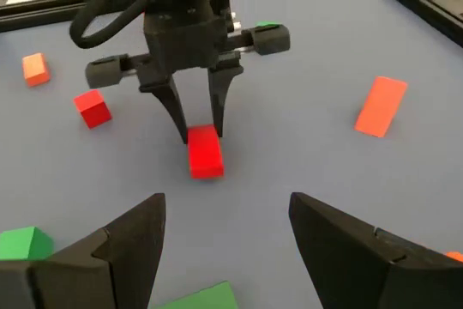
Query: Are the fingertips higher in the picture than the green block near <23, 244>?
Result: Yes.
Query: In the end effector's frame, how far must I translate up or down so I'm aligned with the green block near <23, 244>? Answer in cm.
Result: The gripper's vertical error to the green block near <23, 244>, expressed in its own frame, is 8.3 cm down.
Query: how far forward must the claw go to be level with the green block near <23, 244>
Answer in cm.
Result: Measured along the approach axis, the fingertips are short of the green block near <23, 244> by 8.1 cm.
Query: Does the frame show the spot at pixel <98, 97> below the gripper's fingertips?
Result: No.
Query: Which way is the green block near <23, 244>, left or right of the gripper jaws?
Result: Relative to my fingers, the green block near <23, 244> is on my left.
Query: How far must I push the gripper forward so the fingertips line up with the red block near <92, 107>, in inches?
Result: Measured along the approach axis, the fingertips are short of the red block near <92, 107> by 8.4 in.
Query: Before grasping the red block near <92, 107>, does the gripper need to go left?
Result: yes
